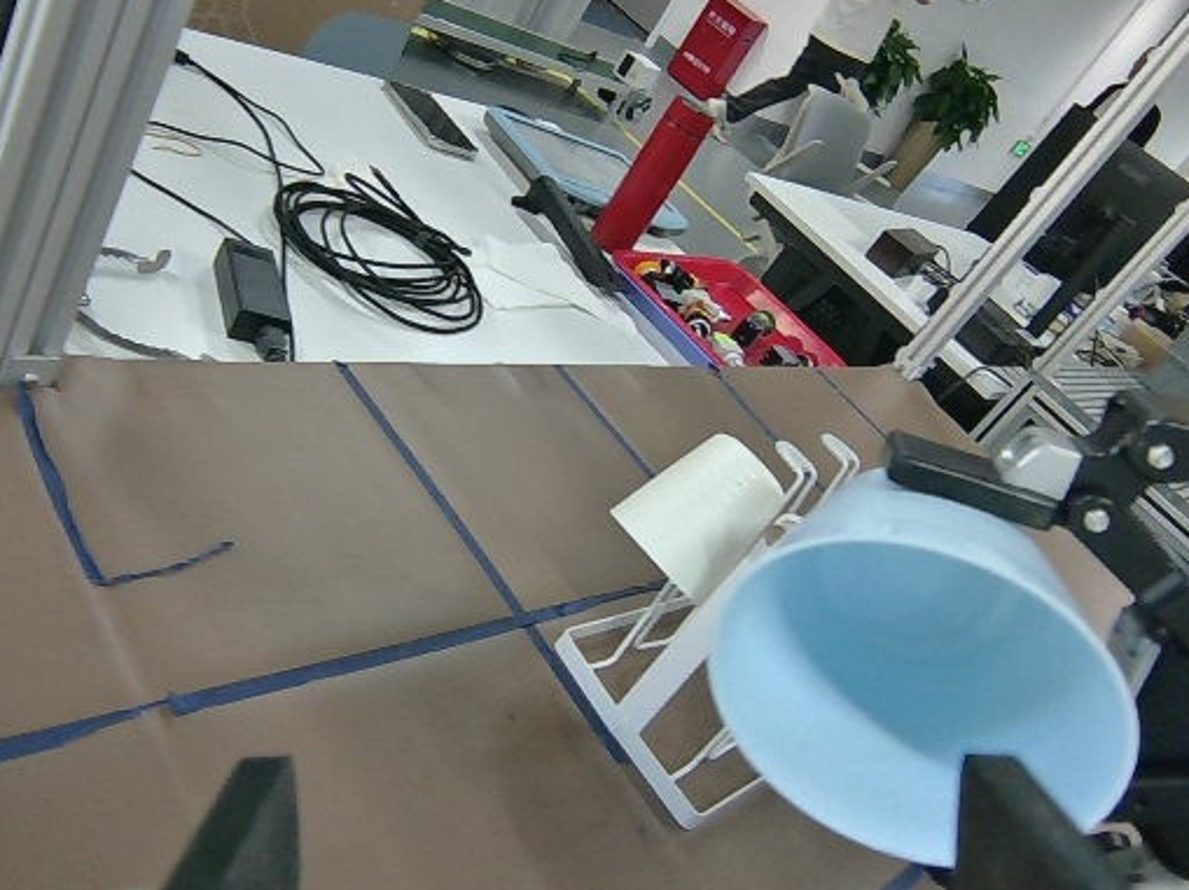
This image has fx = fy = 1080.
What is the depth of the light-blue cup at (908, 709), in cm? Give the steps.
Real span ~ 8.9 cm
Endpoints: (797, 808), (1055, 578)
Apparent span = sqrt((1055 - 797)**2 + (808 - 578)**2) = 346 px
Distance = focal length * real span / apparent span = 1080 * 8.9 / 346 = 27.8 cm
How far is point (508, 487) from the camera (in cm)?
77.0
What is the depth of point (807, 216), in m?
2.237
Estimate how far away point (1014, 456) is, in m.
0.277
